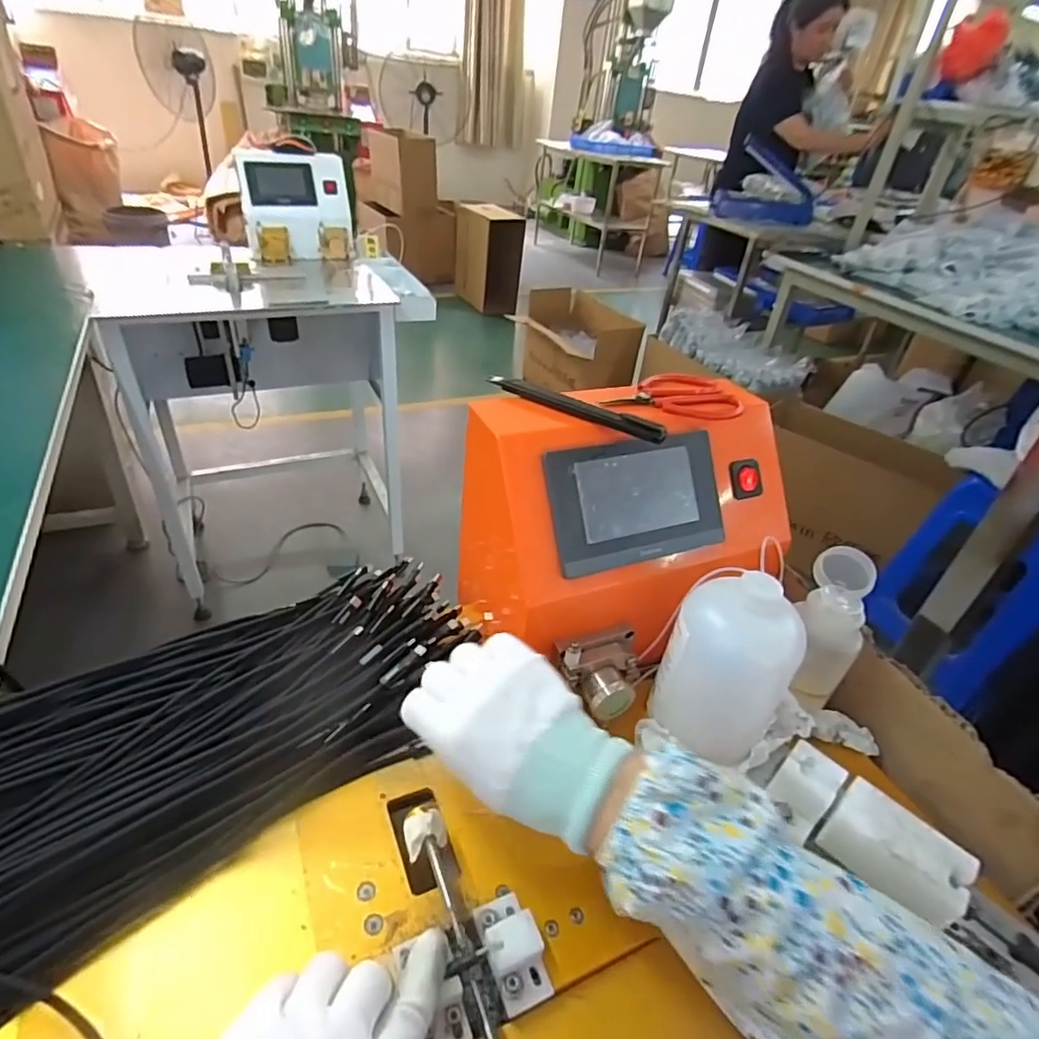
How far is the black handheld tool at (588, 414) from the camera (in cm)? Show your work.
Opposite edges: (489, 378), (666, 437)
Physical size across the line of sight ≈ 13.1 cm
Size in the image = √((666 − 489)² + (437 − 378)²) = 187 px
Focal length ≈ 590 px
Depth = focal length × physical size ÷ size in the image = 590 × 13.1 ÷ 187 = 41.3 cm
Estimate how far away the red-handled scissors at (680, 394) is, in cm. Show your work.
Opposite edges: (606, 399), (738, 416)
Physical size across the line of sight ≈ 10.4 cm
Size in the image = √((738 − 606)² + (416 − 399)²) = 133 px
Depth = focal length × physical size ÷ size in the image = 590 × 10.4 ÷ 133 = 46.1 cm
